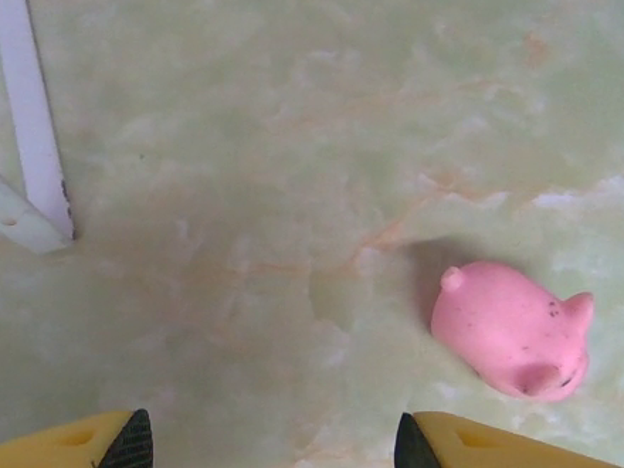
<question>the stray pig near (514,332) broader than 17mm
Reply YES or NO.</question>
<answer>YES</answer>
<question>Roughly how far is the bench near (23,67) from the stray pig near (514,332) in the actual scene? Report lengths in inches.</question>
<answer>around 6.9in</answer>
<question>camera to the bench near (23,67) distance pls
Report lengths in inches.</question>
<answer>around 7.3in</answer>
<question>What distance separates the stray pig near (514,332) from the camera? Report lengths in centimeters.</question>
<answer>around 14.9cm</answer>
